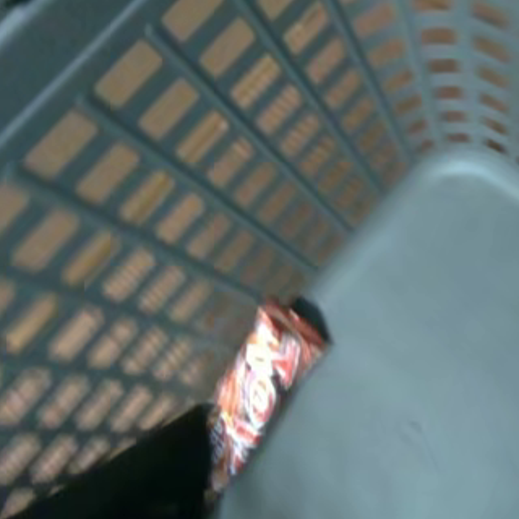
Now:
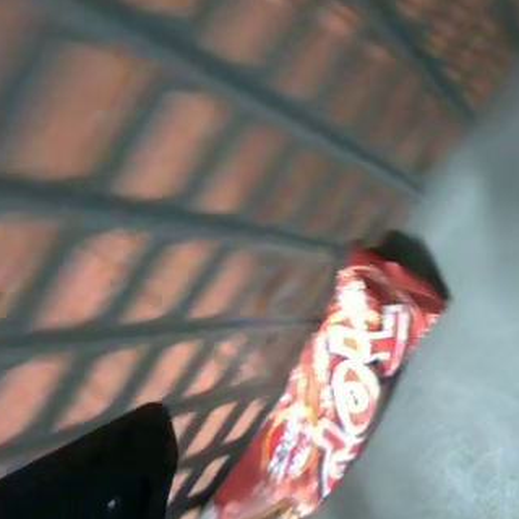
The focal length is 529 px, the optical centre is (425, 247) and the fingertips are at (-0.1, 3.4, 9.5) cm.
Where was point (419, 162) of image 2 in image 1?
[316, 254]
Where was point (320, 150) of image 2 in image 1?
[250, 231]
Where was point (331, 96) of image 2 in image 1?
[261, 206]
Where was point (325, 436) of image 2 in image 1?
[239, 430]
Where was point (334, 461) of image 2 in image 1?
[243, 448]
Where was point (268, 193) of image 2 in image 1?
[221, 251]
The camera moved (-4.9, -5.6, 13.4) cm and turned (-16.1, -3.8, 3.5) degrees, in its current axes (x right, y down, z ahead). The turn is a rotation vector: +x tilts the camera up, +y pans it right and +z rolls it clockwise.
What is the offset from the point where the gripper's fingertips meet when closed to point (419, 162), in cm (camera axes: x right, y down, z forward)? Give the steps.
Same point in image 1: (316, 254)
Lens distortion: small
Without the rotation = (316, 254) rotated by (16.1, 3.8, -3.5) degrees = (345, 109)
Parallax in x = 345 − 419 = -74 px
Pixels from centre = 345 − 425 = -80 px
Depth = (focal length × move right − pixels from centre × move ahead) / parallax = (529 × (-4.9) − (-80) × 13.4) / (-74) = (-2592.1 − (-1072)) / (-74) = -1520.1 / (-74) = 20.5 cm
Right of the camera = (x − centre x) × depth / focal length = (419 − 425) × 20.5 / 529 = -0.2 cm
Down from the camera = (y − centre y) × depth / focal length = (162 − 247) × 20.5 / 529 = -3.3 cm
From the fingertips = (right, down, depth) − fingertips = (-0.2, -3.3, 20.5) − (-0.1, 3.4, 9.5) = (-0.1, -6.7, 11.0) cm
Between the fingers? no
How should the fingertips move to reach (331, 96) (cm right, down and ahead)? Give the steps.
Same point in image 1: (261, 206)
Lens distortion: small
Without the rotation = (261, 206) rotated by (16.1, 3.8, -3.5) degrees = (283, 61)
Parallax in x = 283 − 331 = -48 px
Pixels from centre = 283 − 425 = -142 px
Depth = (focal length × move right − pixels from centre × move ahead) / parallax = (529 × (-4.9) − (-142) × 13.4) / (-48) = (-2592.1 − (-1902.8)) / (-48) = -689.3 / (-48) = 14.4 cm
Right of the camera = (x − centre x) × depth / focal length = (331 − 425) × 14.4 / 529 = -2.6 cm
Down from the camera = (y − centre y) × depth / focal length = (96 − 247) × 14.4 / 529 = -4.1 cm
From the fingertips = (right, down, depth) − fingertips = (-2.6, -4.1, 14.4) − (-0.1, 3.4, 9.5) = (-2.5, -7.5, 4.9) cm
Between the fingers? no
